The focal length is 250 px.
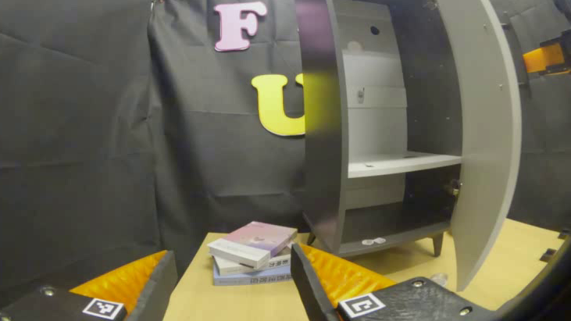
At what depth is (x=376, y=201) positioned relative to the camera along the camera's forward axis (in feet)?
2.858

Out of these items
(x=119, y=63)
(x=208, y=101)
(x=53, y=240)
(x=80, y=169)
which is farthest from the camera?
(x=208, y=101)

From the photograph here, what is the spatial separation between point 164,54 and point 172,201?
33.35 inches

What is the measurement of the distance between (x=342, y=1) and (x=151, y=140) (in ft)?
3.620

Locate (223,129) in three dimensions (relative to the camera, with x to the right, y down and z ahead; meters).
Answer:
(-0.281, -0.161, 1.106)

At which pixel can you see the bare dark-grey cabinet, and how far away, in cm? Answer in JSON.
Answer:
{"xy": [383, 101], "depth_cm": 84.0}

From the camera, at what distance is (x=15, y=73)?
32.2 centimetres

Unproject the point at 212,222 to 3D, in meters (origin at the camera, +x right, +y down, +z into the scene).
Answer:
(-0.324, 0.345, 1.113)

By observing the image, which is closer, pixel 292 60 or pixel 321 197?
pixel 321 197

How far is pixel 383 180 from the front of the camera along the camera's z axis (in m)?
0.860

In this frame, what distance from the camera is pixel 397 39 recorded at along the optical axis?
0.809m

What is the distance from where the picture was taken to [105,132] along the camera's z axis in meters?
0.765

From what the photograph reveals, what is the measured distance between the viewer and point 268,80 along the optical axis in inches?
45.24

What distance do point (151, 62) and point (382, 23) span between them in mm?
1137

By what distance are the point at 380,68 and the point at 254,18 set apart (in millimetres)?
797

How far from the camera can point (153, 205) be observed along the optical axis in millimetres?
1036

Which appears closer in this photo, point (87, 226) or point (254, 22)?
point (87, 226)

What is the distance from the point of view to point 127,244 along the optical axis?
2.754 feet
